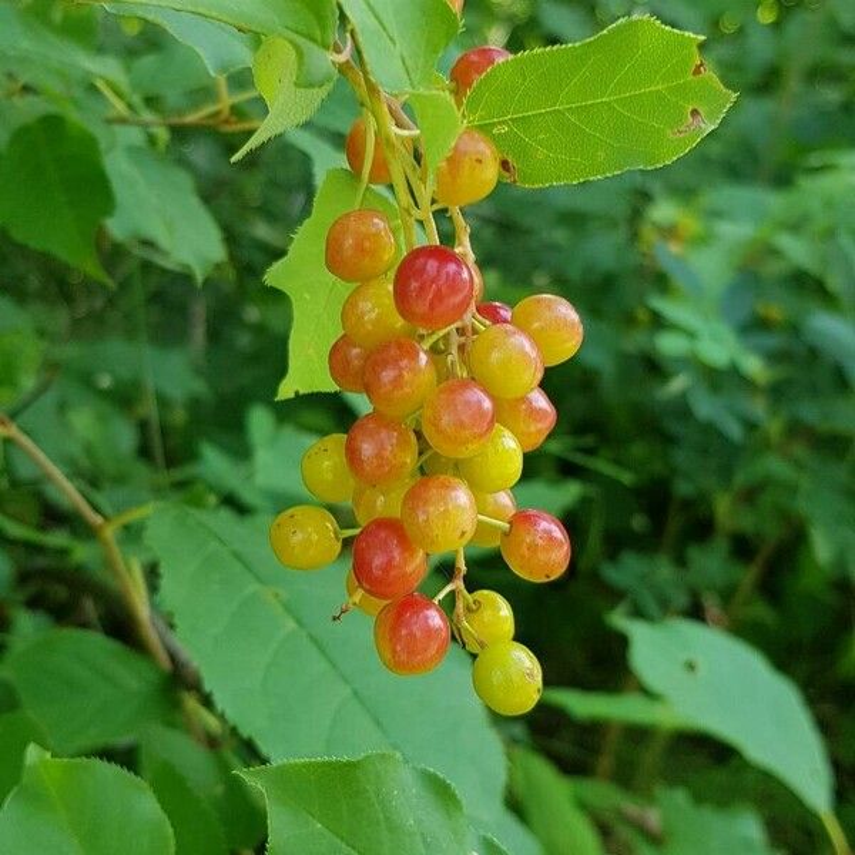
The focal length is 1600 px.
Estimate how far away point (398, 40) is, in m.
0.171
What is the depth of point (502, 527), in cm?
18.9
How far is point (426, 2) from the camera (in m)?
0.174
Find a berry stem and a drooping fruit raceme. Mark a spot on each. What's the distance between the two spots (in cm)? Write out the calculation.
Berry stem: at (385, 134), depth ≈ 17.3 cm
Drooping fruit raceme: at (431, 416), depth ≈ 17.4 cm
Gap in the image plane ≈ 3.1 cm
Depth gap = 17.4 - 17.3 = 0.1 cm
Distance = √(gap in the image plane² + depth gap²) = √(3.1² + 0.1²) = 3.1 cm
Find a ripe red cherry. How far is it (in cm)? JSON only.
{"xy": [433, 287], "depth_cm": 16.8}
